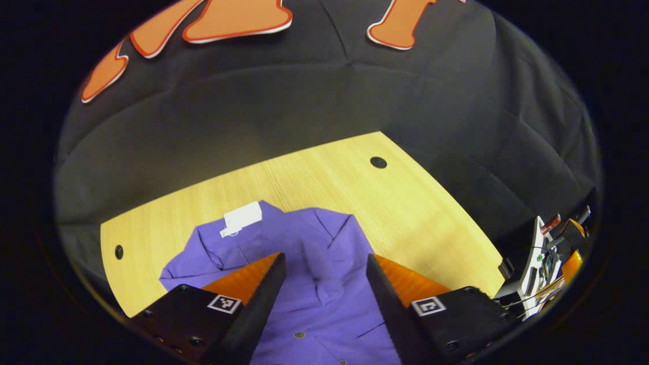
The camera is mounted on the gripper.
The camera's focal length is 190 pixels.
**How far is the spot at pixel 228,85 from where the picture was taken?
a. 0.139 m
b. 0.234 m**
b

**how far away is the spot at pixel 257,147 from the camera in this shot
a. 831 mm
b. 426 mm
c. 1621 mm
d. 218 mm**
b

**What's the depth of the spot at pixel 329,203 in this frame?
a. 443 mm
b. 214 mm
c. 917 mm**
a

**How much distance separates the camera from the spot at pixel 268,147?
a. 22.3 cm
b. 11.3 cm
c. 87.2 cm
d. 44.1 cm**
d

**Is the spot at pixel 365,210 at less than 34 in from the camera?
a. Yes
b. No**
a

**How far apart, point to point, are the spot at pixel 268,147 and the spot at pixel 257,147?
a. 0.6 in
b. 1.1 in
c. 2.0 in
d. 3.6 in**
b

